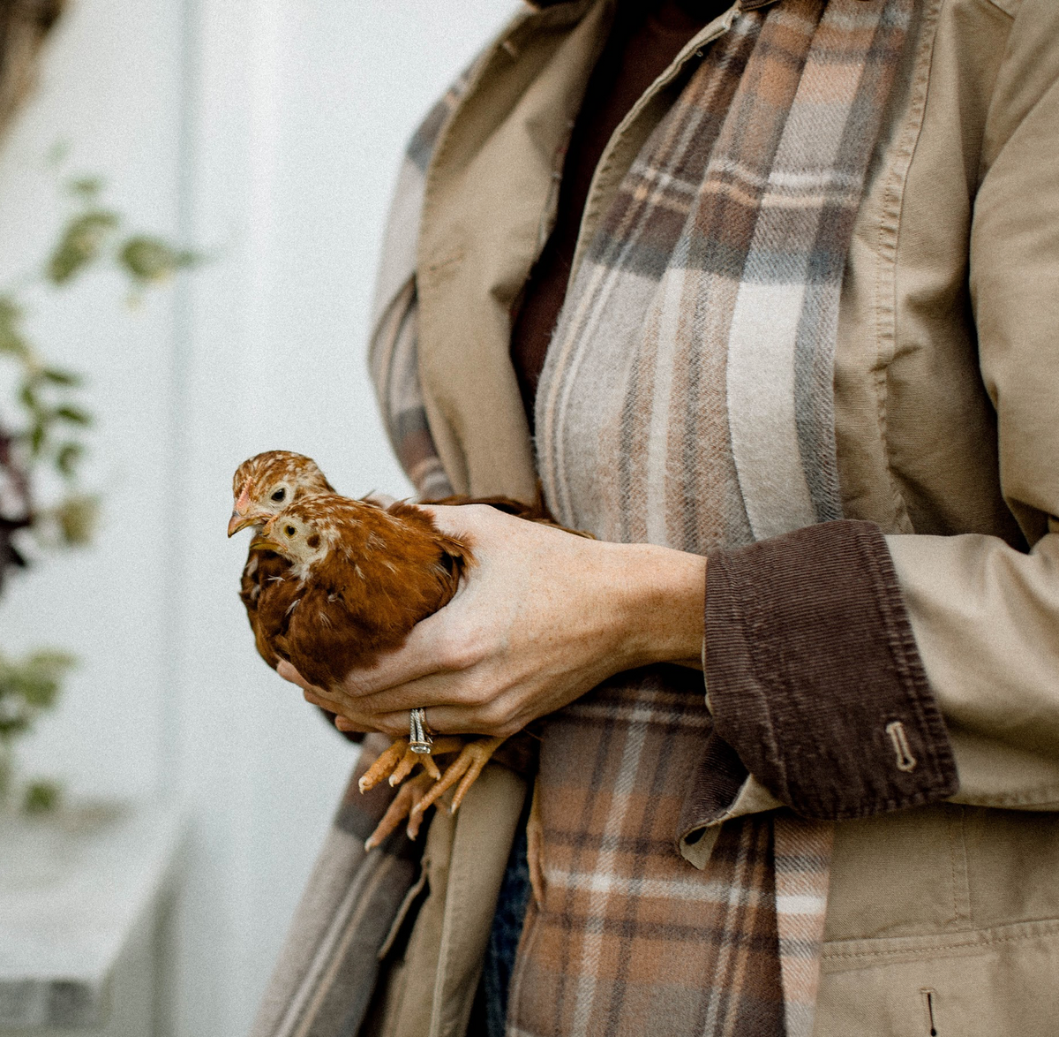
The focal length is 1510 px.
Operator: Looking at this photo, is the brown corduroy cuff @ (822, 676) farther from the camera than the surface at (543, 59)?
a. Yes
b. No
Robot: b
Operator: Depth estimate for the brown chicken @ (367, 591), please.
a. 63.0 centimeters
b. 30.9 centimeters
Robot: a
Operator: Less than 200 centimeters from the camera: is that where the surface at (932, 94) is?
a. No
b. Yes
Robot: b
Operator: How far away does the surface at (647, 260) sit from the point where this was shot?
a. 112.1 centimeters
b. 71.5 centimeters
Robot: b
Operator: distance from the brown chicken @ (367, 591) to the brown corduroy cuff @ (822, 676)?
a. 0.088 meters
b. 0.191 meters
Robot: b
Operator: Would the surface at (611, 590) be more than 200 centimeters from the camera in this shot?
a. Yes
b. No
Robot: b
